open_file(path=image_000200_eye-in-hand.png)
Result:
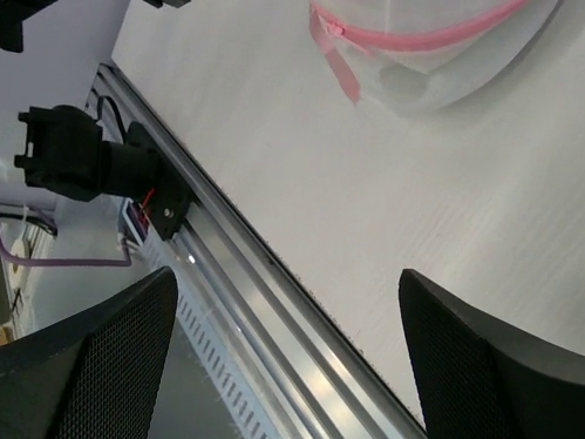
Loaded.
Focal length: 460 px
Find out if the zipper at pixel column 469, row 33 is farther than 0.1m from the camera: yes
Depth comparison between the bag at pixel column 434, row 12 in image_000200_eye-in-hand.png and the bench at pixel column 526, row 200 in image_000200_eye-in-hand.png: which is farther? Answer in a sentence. It's the bench.
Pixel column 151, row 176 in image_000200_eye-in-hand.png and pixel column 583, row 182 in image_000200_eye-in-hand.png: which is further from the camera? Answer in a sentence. I think pixel column 151, row 176 in image_000200_eye-in-hand.png.
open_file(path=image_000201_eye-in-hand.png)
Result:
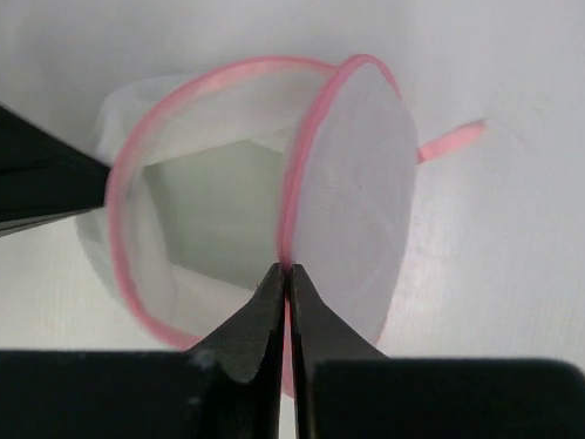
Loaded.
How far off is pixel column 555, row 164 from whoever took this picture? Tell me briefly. 0.294m, roughly.
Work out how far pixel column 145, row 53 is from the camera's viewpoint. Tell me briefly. Depth: 0.290m.
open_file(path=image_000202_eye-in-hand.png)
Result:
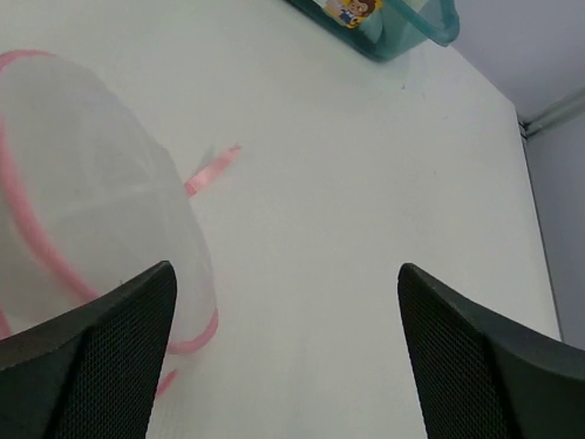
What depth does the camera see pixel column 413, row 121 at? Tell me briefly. Around 0.557m.
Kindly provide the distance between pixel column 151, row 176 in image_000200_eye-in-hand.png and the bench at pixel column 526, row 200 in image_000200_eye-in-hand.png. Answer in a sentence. I get 0.416m.
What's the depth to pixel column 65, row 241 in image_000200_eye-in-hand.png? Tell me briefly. Somewhere near 0.797m.
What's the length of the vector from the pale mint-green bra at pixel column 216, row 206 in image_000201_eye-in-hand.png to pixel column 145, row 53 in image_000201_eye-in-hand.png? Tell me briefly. approx 0.110m
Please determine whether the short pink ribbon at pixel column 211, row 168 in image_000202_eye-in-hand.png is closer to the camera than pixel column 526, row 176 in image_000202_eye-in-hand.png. yes
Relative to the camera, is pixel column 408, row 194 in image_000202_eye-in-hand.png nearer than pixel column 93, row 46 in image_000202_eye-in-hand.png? no
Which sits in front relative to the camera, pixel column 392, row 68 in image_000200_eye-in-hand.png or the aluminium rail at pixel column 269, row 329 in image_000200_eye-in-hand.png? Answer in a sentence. Pretty sure it's pixel column 392, row 68 in image_000200_eye-in-hand.png.
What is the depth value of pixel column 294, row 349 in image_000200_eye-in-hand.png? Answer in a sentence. I'd say 0.364m.
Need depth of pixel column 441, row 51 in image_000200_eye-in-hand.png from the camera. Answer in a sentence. The camera is 0.226m from pixel column 441, row 51 in image_000200_eye-in-hand.png.
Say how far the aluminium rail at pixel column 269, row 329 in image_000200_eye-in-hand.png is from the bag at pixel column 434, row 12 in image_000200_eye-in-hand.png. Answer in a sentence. It comes to 0.273m.
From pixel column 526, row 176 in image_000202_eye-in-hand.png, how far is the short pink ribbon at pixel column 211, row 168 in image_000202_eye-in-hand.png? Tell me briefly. roughly 0.574m
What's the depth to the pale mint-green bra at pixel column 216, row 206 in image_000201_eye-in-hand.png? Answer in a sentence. That's 0.272m.
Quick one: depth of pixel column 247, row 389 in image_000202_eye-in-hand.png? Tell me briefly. Roughly 0.282m.
